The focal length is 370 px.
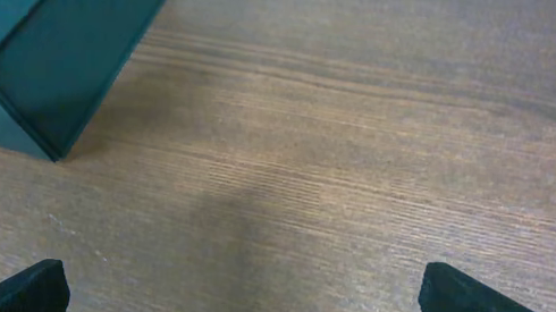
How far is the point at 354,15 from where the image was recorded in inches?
11.61

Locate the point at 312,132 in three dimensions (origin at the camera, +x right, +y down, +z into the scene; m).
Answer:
(0.021, -0.015, 0.237)

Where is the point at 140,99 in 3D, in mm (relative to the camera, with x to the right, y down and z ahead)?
(-96, -40, 248)

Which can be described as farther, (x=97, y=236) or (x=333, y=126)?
(x=333, y=126)

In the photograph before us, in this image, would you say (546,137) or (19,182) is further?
(546,137)

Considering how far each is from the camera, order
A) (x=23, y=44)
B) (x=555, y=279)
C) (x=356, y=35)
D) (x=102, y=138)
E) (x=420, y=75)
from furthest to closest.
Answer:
(x=356, y=35), (x=420, y=75), (x=102, y=138), (x=555, y=279), (x=23, y=44)

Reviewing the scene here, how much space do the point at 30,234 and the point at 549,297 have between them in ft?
0.890

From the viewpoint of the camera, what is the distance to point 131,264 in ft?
0.625

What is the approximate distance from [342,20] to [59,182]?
0.767 feet

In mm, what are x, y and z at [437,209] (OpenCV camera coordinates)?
(87, 29, 212)

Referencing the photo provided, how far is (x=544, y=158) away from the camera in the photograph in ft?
0.757

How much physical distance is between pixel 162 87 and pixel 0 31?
106 mm

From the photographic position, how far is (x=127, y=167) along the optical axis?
220 millimetres

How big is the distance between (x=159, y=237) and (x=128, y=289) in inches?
1.19

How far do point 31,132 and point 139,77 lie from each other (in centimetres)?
8.7

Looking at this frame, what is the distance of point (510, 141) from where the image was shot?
236 mm

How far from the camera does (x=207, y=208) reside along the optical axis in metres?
0.208

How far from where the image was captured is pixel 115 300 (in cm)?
18.1

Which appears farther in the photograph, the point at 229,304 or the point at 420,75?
the point at 420,75

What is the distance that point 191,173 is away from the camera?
0.219 metres

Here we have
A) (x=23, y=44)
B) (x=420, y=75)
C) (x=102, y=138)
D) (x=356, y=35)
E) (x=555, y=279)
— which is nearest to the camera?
(x=23, y=44)

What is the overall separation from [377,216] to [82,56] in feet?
0.652

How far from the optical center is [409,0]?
0.305m
